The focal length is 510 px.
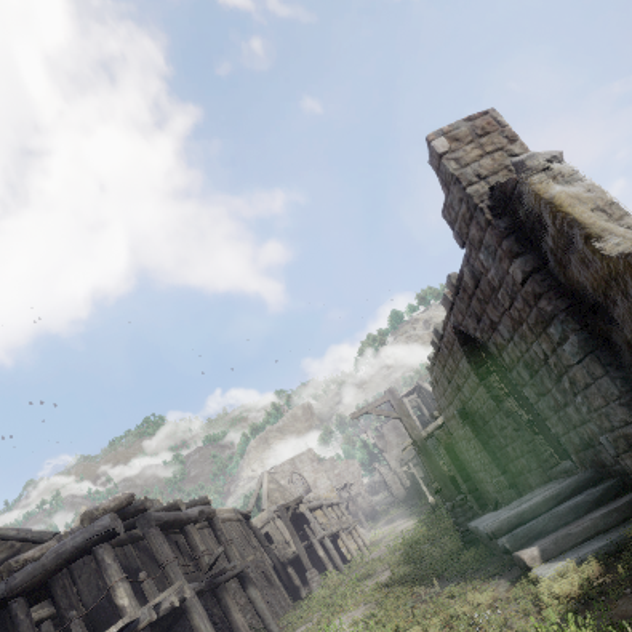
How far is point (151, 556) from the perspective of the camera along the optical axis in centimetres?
1662

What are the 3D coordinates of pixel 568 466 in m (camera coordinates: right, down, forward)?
(5.48, 3.31, 11.01)

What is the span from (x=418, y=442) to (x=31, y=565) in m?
10.3

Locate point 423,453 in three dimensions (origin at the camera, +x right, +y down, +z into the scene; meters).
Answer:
(3.03, 3.95, 14.31)

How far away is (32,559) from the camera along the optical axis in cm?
1236

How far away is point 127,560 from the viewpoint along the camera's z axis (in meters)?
15.3

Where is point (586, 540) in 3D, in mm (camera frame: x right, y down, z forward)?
(4284, 3580, 7959)

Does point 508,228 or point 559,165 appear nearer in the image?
point 559,165

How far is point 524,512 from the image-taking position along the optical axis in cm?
953

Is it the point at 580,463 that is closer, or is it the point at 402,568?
the point at 580,463

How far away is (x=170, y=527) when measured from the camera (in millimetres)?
14498

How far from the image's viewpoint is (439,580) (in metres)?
11.5

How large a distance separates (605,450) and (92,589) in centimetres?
1278

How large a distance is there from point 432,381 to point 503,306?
28.7 ft

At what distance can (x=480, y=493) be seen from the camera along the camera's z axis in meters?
19.8

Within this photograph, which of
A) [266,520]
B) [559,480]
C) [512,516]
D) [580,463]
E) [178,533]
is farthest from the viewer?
[266,520]

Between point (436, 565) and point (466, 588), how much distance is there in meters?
3.12

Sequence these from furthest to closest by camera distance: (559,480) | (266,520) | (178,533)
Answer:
(266,520), (178,533), (559,480)

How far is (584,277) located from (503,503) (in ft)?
38.9

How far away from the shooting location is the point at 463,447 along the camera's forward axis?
1889 centimetres

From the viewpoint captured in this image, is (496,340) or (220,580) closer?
(496,340)

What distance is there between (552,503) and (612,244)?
5339 mm

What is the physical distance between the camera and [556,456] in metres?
12.3
